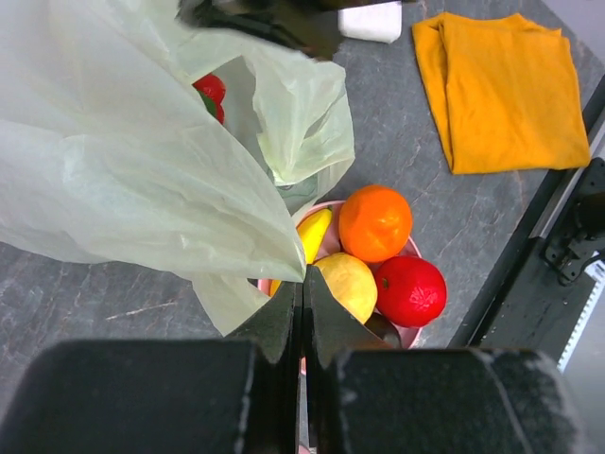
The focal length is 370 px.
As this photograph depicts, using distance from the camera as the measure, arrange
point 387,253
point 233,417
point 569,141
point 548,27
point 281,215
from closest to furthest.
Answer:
point 233,417 → point 281,215 → point 387,253 → point 569,141 → point 548,27

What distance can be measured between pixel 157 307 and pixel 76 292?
0.257ft

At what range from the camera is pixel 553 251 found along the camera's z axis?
20.22 inches

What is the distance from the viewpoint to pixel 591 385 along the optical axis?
505 mm

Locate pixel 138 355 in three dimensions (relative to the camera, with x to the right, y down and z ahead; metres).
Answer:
(-0.015, 0.011, 0.033)

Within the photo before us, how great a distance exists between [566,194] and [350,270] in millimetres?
395

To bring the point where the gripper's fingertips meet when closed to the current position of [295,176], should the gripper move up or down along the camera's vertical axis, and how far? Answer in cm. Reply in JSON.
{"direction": "up", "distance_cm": 6.8}

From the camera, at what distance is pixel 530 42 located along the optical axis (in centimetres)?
55.2

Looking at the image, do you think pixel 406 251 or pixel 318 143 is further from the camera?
pixel 406 251

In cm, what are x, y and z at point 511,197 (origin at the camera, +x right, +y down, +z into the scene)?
(28.8, -4.4, 52.0)

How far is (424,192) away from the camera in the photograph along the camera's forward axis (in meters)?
0.483

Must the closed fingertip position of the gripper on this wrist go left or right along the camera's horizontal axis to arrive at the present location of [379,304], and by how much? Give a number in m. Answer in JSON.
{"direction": "right", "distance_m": 0.077}

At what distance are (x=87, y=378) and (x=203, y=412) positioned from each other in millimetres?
11

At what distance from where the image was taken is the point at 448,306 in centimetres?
46.9

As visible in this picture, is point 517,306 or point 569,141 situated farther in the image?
point 569,141

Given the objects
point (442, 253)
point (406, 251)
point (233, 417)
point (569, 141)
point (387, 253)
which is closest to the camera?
point (233, 417)

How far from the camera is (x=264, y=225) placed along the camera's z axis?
0.471 ft

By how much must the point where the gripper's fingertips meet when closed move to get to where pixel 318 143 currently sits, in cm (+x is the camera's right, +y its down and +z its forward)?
(1.2, -10.1, 21.2)

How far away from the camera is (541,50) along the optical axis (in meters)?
0.553

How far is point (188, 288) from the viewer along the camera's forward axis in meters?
0.391

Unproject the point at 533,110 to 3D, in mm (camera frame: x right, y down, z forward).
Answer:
(327, -171, 531)

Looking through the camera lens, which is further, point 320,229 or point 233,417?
point 320,229

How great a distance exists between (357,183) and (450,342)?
233 millimetres

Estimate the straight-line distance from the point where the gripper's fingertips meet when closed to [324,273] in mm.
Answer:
223

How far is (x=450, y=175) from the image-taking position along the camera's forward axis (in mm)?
497

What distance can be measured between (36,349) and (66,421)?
0.410 meters

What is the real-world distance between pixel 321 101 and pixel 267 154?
0.074 metres
